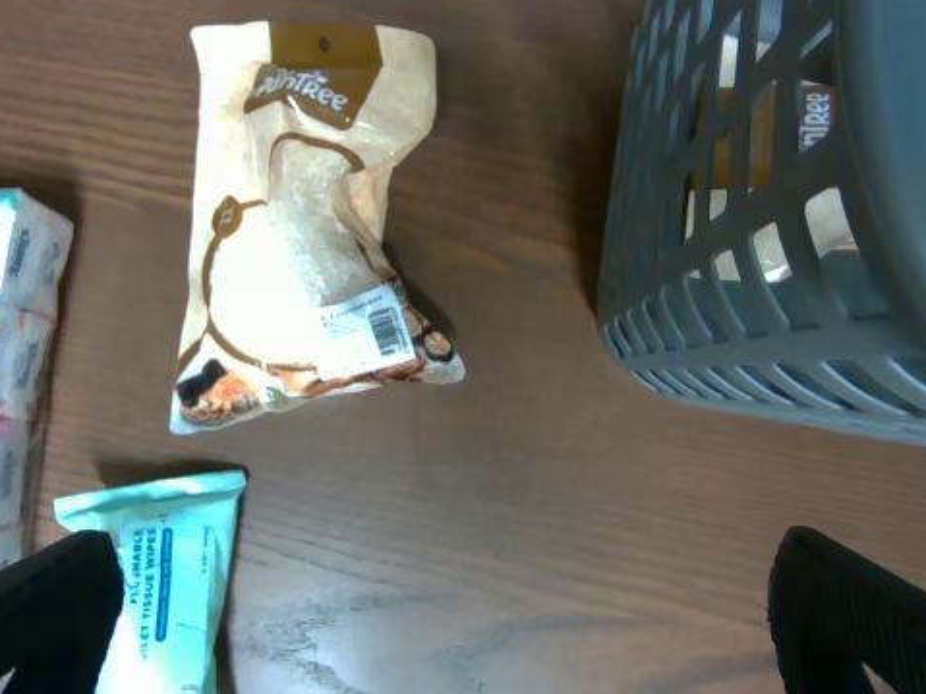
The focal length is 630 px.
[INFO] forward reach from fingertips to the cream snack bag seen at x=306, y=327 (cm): 22.1
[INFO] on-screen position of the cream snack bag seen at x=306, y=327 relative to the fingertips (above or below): above
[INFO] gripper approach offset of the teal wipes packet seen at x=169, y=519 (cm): 16.2
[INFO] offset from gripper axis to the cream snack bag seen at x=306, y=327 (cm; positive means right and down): -5.5, 6.0
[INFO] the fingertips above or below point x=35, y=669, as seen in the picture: above
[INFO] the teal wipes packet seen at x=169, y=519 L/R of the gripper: left
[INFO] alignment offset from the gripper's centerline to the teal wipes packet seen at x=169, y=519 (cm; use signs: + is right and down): -11.8, 13.4
